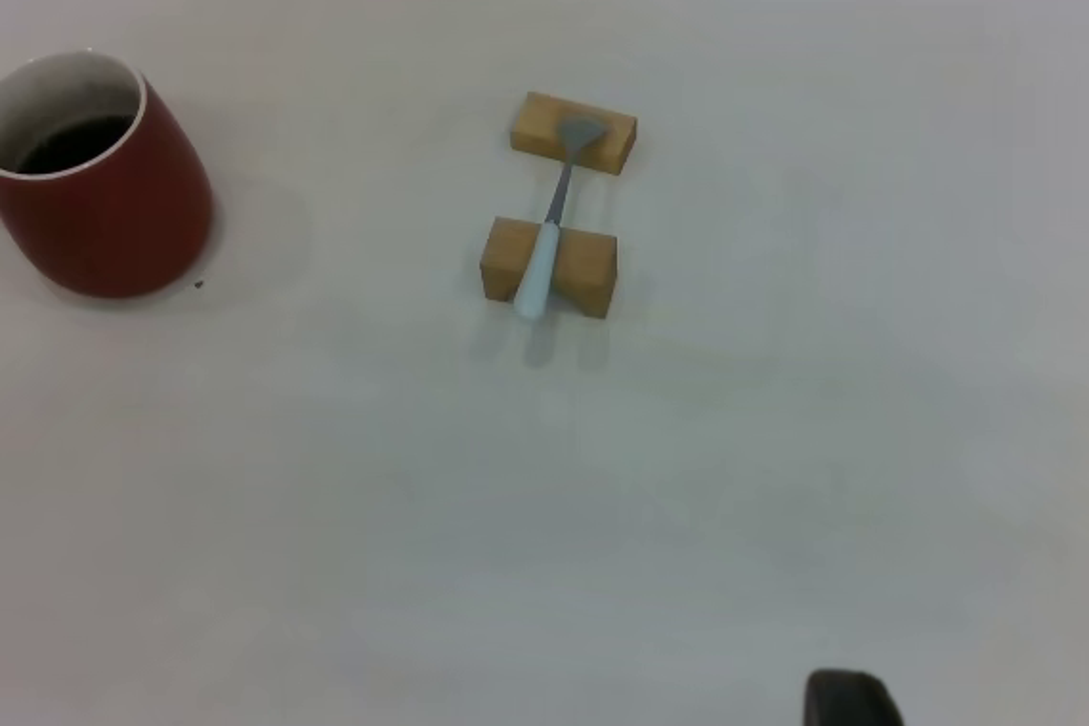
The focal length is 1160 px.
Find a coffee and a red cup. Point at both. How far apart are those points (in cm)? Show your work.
Coffee: at (65, 149), depth ≈ 56.5 cm
Red cup: at (111, 226), depth ≈ 52.9 cm
Offset across the image ≈ 5.7 cm
Depth offset = 56.5 - 52.9 = 3.6 cm
Total distance = √(offset across the image² + depth offset²) = √(5.7² + 3.6²) = 6.7 cm
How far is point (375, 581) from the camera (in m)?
0.48
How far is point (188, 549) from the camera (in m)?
0.49
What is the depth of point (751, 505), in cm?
50.1
